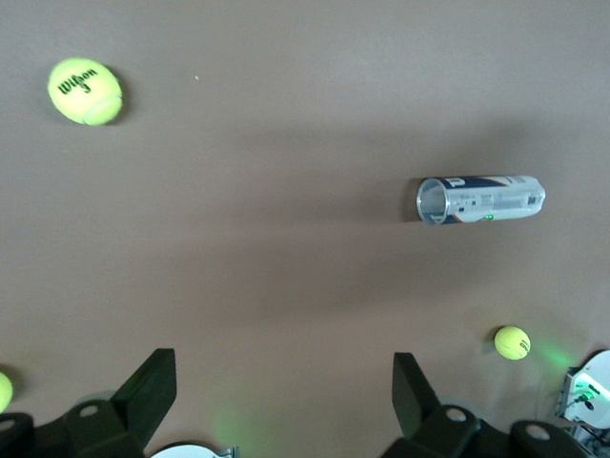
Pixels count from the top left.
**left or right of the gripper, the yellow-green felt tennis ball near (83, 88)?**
My answer: left.

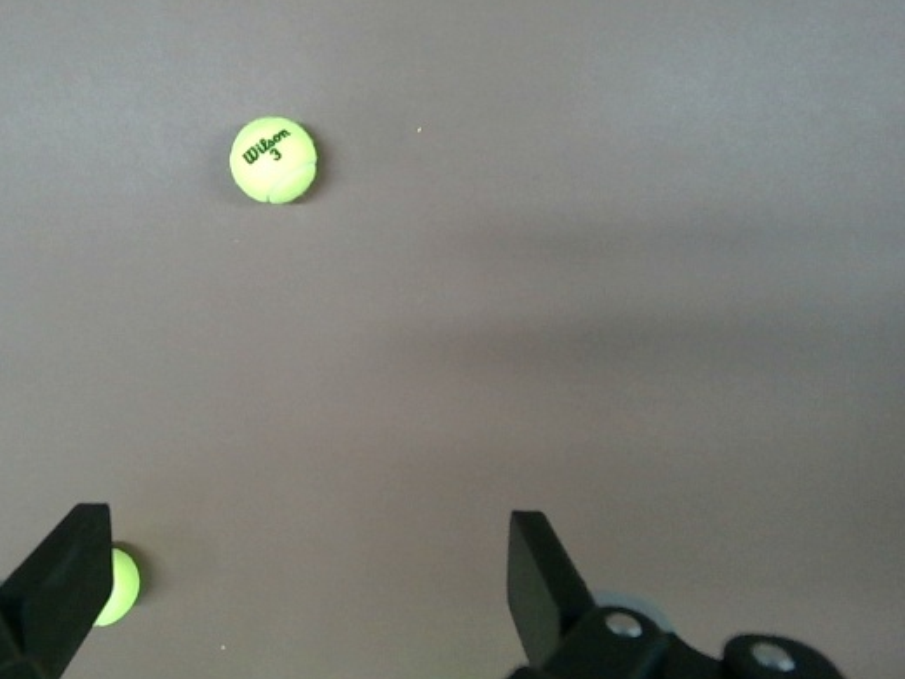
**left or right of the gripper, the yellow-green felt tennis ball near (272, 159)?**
My answer: left.

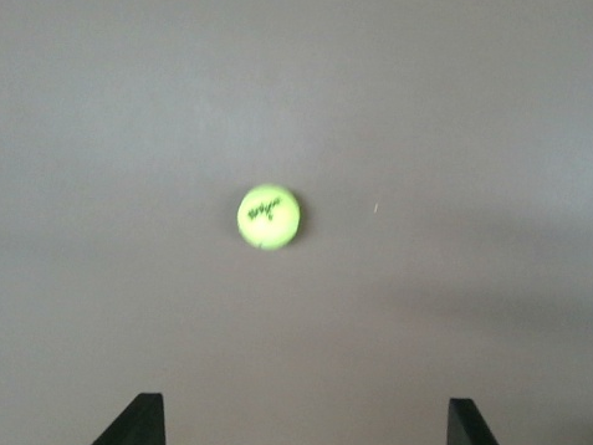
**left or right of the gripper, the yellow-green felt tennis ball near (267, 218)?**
My answer: left.

